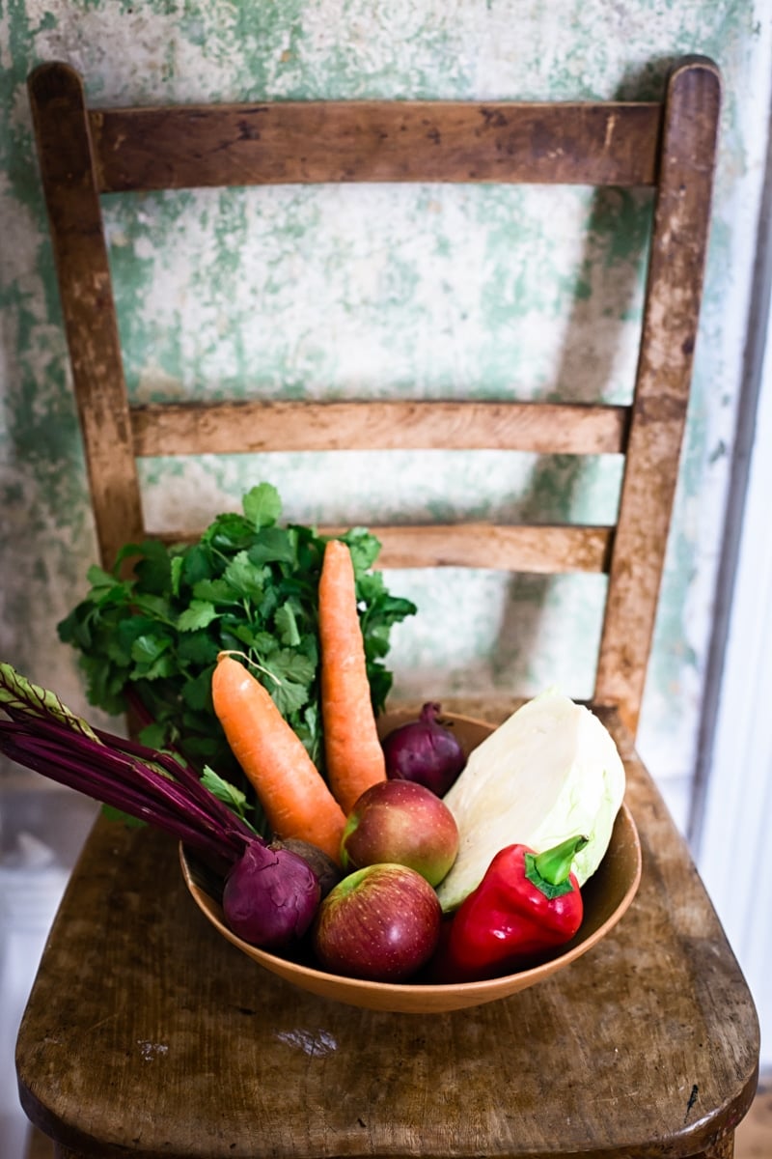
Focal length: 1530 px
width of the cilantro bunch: 231mm
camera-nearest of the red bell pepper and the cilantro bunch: the red bell pepper
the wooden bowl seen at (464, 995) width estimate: 227mm
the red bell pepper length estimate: 113mm
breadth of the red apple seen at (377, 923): 76mm
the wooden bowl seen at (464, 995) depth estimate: 853mm
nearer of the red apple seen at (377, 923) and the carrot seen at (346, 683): the red apple
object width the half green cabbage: 102mm
